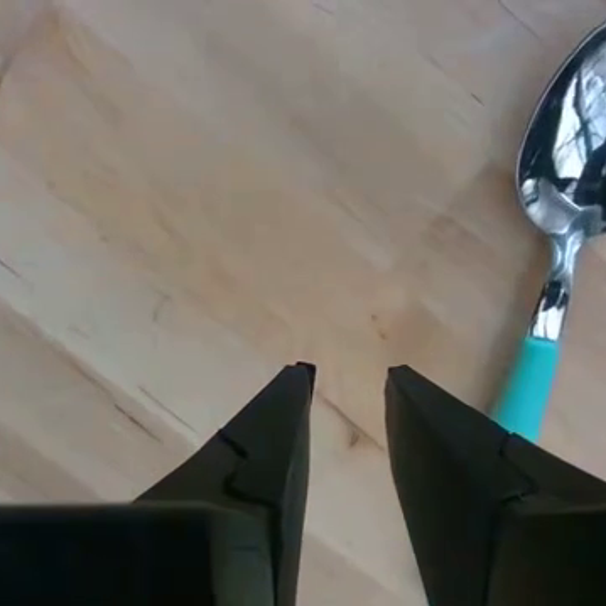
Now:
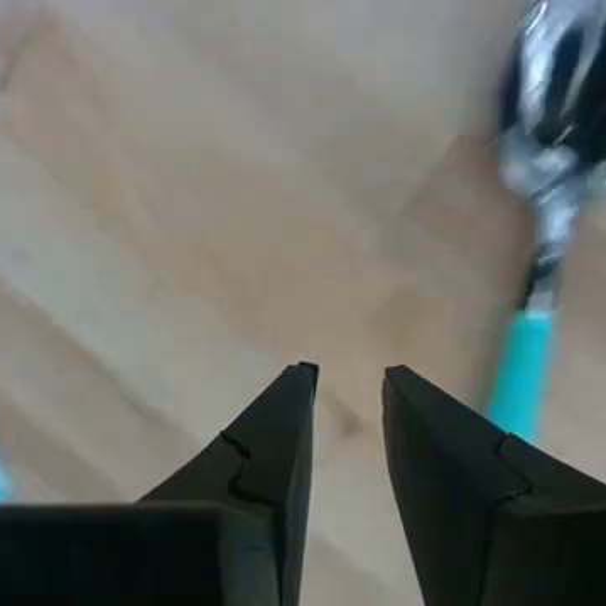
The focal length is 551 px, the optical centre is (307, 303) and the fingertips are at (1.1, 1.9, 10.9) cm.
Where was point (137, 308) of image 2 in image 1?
[133, 318]
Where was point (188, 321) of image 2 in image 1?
[188, 331]
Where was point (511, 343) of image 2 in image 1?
[519, 361]
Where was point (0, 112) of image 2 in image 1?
out of view
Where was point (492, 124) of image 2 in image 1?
[514, 160]
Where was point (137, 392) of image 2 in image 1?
[131, 399]
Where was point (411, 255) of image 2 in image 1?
[423, 275]
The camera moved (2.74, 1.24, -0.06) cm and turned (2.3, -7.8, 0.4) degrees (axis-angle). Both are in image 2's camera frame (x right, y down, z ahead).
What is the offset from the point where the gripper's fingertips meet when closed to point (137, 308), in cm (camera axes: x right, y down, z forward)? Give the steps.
Match in image 1: (133, 318)
Lens distortion: small
Without the rotation = (133, 318) rotated by (-2.3, 7.8, -0.4) degrees = (213, 340)
Disparity in x = 213 - 137 = 76 px
Pixels from centre = 213 - 307 = -94 px
Depth = (focal length * move right - pixels from centre * move ahead) / disparity = (551 * 2.74 - (-94) * (-0.06)) / 76 = (1509.74 - 5.64) / 76 = 1504.1 / 76 = 19.8 cm
Right of the camera = (x - centre x) * depth / focal length = (137 - 307) * 19.8 / 551 = -6.1 cm
Down from the camera = (y - centre y) * depth / focal length = (308 - 303) * 19.8 / 551 = 0.2 cm
Offset = (right, down, depth) - fingertips = (-6.1, 0.2, 19.8) - (1.1, 1.9, 10.9) = (-7.2, -1.7, 8.9) cm
Would the fingertips close on that exact spot? no
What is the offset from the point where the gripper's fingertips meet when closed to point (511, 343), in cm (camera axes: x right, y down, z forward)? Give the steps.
Match in image 1: (519, 361)
Lens distortion: small
Without the rotation = (519, 361) rotated by (-2.3, 7.8, -0.4) degrees = (612, 386)
Disparity in x = 612 - 511 = 101 px
Pixels from centre = 612 - 307 = 305 px
Depth = (focal length * move right - pixels from centre * move ahead) / disparity = (551 * 2.74 - 305 * (-0.06)) / 101 = (1509.74 - (-18.3)) / 101 = 1528.04 / 101 = 15.1 cm
Right of the camera = (x - centre x) * depth / focal length = (511 - 307) * 15.1 / 551 = 5.6 cm
Down from the camera = (y - centre y) * depth / focal length = (343 - 303) * 15.1 / 551 = 1.1 cm
Offset = (right, down, depth) - fingertips = (5.6, 1.1, 15.1) - (1.1, 1.9, 10.9) = (4.5, -0.8, 4.2) cm
Would the fingertips close on that exact spot? no
